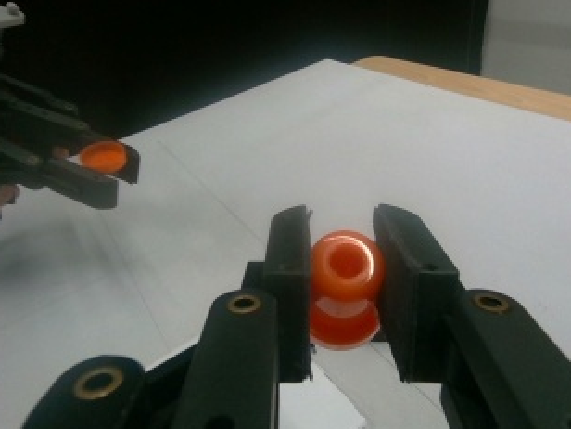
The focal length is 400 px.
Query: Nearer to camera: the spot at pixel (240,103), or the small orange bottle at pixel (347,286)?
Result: the small orange bottle at pixel (347,286)
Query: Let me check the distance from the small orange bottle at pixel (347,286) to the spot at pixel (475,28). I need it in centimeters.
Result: ~168.3 cm
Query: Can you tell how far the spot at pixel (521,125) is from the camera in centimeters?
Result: 37.0 cm.
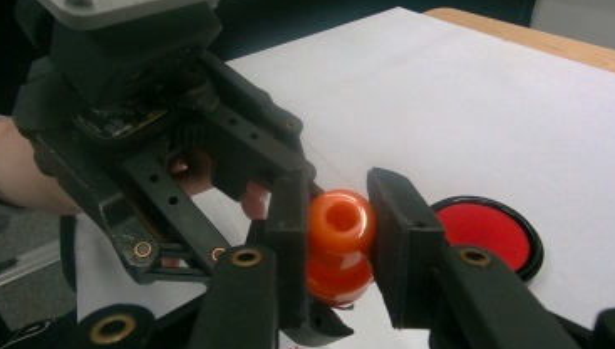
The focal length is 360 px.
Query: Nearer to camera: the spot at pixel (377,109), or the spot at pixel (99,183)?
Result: the spot at pixel (99,183)
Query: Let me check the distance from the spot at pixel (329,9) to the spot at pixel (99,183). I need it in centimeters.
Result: ~67.7 cm
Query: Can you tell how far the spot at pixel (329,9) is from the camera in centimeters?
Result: 69.6 cm.
